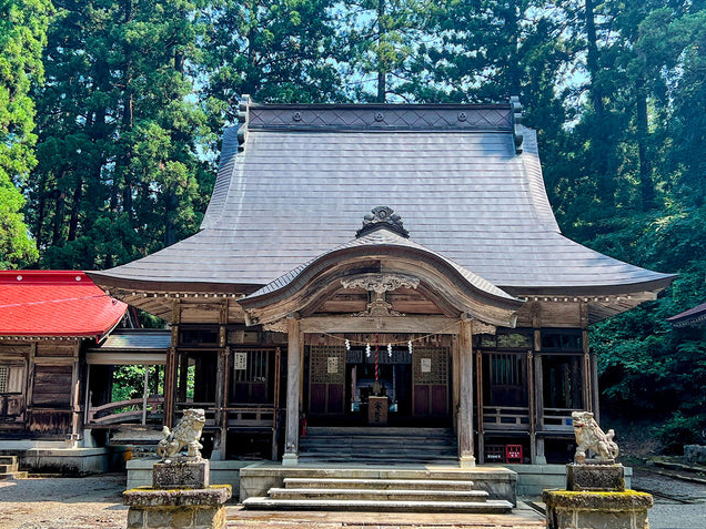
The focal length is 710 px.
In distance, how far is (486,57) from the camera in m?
30.0

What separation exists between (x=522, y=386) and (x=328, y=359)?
13.5ft

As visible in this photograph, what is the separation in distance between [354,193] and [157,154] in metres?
12.8

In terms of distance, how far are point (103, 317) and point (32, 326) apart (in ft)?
5.28

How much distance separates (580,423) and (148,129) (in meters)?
22.7

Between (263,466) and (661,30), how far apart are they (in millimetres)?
20634

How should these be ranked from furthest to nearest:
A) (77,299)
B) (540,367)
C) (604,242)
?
(604,242), (77,299), (540,367)

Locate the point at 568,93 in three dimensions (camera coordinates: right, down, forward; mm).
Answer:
(9095, -7203, 30075)

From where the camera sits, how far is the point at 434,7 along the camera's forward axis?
105ft

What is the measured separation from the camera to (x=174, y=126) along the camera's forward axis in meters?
28.0

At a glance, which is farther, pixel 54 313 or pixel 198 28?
pixel 198 28

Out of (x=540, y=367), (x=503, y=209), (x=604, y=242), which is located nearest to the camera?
(x=540, y=367)

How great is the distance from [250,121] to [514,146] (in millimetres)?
6733

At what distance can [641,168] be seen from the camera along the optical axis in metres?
27.9

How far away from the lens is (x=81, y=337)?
1662 cm

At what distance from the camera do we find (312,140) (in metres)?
17.9

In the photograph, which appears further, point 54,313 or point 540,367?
point 54,313

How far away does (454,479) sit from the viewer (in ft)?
35.7

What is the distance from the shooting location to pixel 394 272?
11.5 m

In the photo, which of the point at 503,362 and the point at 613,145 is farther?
the point at 613,145

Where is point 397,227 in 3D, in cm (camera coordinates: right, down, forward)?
(77, -63, 1224)

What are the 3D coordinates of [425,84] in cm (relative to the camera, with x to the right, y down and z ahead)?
(315, -780, 3097)

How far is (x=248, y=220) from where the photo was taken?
15.4 m
